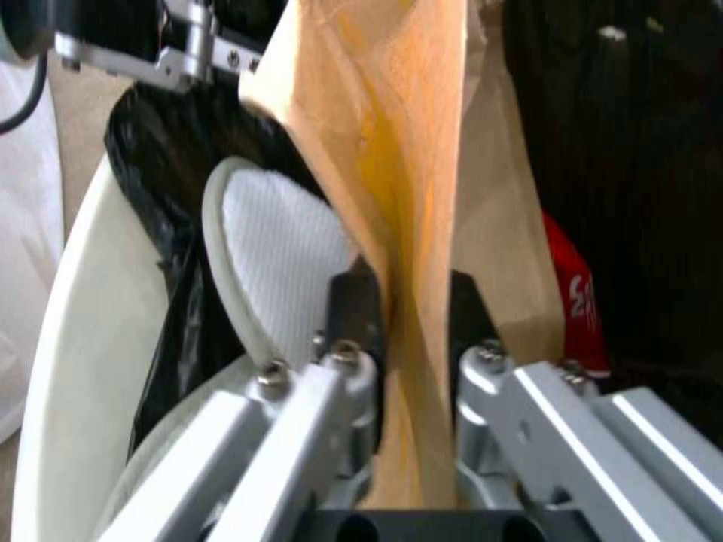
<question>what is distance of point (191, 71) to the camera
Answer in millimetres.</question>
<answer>Roughly 191 millimetres.</answer>
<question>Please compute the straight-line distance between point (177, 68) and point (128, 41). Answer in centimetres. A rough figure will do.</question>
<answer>They're about 2 centimetres apart.</answer>
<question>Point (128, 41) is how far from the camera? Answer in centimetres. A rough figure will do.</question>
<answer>The camera is 18 centimetres from point (128, 41).</answer>
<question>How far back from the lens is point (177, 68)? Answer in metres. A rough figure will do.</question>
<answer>About 0.19 metres from the camera.</answer>
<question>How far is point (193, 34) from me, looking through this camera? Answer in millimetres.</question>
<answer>It's 186 millimetres away.</answer>
